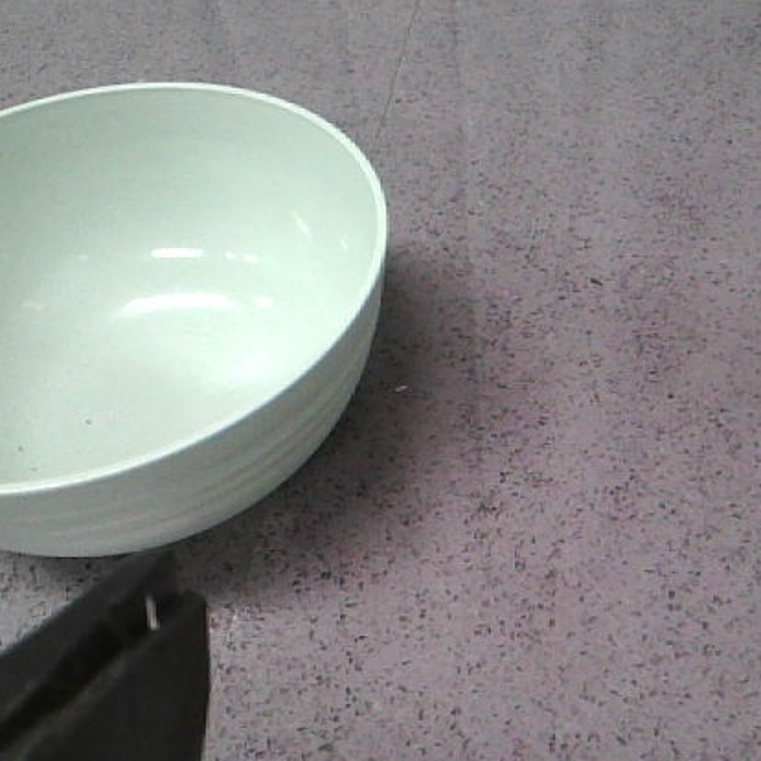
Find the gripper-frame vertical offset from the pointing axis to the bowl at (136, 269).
1.2 inches down
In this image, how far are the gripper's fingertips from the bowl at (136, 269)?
12.6 inches
